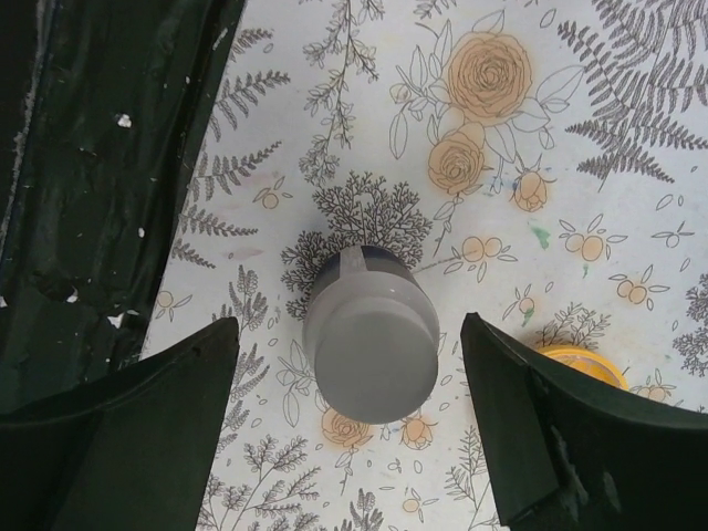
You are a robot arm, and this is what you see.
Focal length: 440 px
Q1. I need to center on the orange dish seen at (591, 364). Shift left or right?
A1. From the hand's current position, the orange dish is to the right.

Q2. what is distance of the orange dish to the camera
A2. The orange dish lies at roughly 21.9 cm from the camera.

